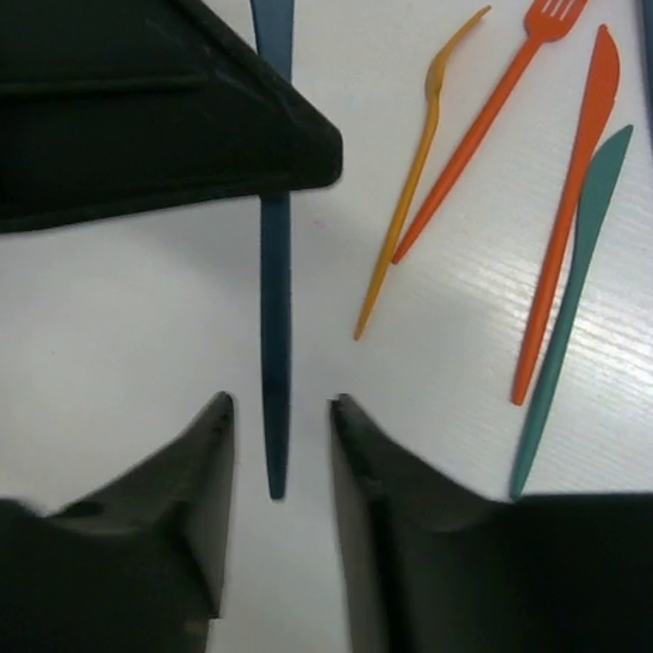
[request] Fingertips: closer than 100mm to the curved yellow-orange handle at (439, 66)? (Y/N)
[reply] N
[request] What about the orange fork at (560, 0), within 100mm of the jaw tips? (Y/N)
[reply] N
[request] Compared with the jaws, is the teal-green utensil at (604, 167) on the left or the right?
[reply] Right
[request] What distance along the pointing axis separates the jaws from the teal-green utensil at (604, 167)?
[reply] 146mm
[request] Q: lateral offset of the orange handle at (488, 113) from the end effector's fingertips.
[reply] 103mm to the right
[request] How much further along its pointing direction must the tool tip go to reach the level of the orange handle at (488, 113)?
[reply] 177mm
